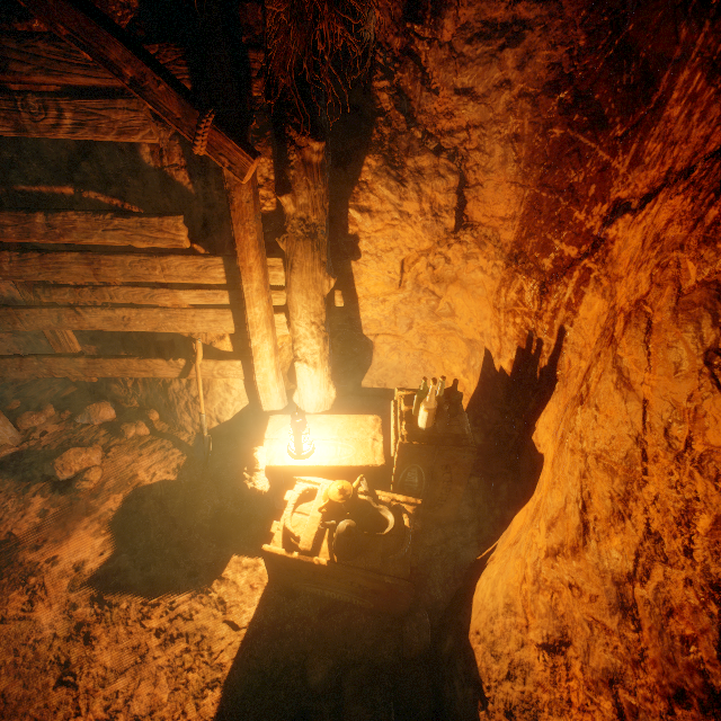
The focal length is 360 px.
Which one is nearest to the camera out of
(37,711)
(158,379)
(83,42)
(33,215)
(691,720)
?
(691,720)

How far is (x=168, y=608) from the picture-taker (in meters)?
2.65

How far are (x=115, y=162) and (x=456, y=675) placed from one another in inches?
169

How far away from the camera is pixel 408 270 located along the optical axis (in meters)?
3.30

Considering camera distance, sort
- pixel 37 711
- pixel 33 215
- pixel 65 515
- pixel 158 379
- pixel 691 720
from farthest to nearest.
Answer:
pixel 158 379 → pixel 65 515 → pixel 33 215 → pixel 37 711 → pixel 691 720

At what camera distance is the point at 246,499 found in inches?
134

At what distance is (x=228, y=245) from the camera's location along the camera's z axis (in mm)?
2969

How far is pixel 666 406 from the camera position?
1.11m

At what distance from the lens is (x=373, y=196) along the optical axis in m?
2.95

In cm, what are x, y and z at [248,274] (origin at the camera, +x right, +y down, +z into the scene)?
(-86, -66, 275)

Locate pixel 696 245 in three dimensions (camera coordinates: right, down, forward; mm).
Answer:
(988, -339, 1060)

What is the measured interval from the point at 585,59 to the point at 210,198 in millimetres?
2586

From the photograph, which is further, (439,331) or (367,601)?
(439,331)

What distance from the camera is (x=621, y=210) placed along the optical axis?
172cm

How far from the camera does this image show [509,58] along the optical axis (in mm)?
2324

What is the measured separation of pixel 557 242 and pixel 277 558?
278cm

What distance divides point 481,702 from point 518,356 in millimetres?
2154

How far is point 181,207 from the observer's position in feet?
9.57

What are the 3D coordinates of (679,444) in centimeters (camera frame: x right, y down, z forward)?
(96, 25, 108)

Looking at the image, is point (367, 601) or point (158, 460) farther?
point (158, 460)

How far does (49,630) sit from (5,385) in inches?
139

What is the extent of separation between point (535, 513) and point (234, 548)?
2.34 metres

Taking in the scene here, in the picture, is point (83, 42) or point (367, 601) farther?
point (367, 601)
